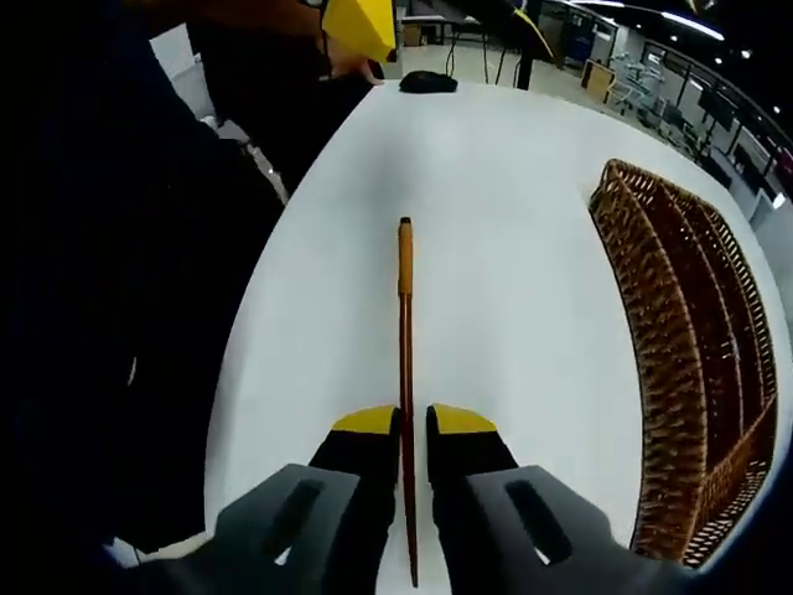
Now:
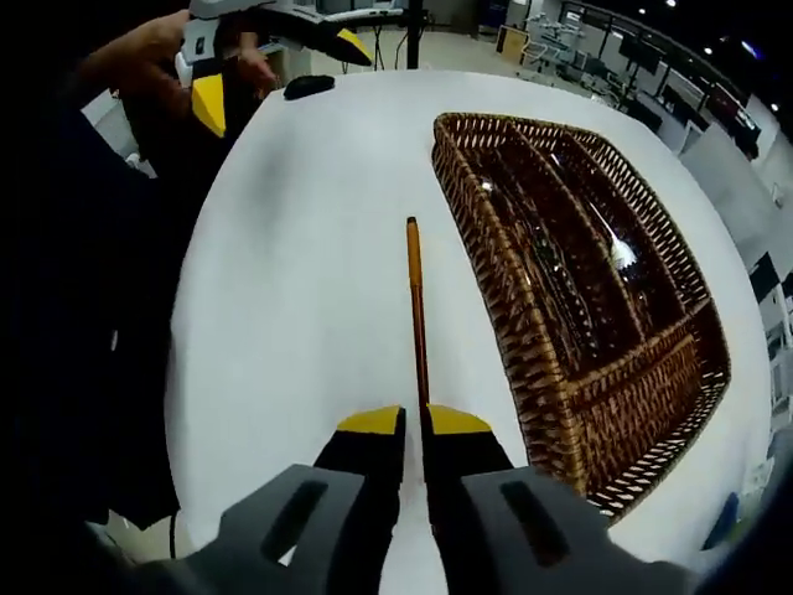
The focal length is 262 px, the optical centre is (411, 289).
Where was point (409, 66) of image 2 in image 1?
[519, 85]
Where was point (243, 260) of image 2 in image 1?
[362, 283]
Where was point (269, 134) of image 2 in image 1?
[386, 124]
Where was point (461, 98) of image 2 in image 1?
[591, 137]
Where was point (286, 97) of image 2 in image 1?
[402, 89]
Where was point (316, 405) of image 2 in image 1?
hidden
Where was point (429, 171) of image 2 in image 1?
[588, 220]
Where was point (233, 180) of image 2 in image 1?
[342, 167]
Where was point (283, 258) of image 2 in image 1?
[426, 295]
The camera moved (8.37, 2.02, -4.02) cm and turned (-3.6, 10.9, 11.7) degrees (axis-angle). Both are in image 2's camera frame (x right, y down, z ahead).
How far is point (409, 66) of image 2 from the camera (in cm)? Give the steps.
Same point in image 1: (519, 85)
Lens distortion: too large to triangulate
Depth by eye ≈ 57.9 cm
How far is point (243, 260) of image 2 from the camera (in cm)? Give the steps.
Same point in image 1: (362, 283)
Lens distortion: too large to triangulate
Depth by eye ≈ 19.2 cm
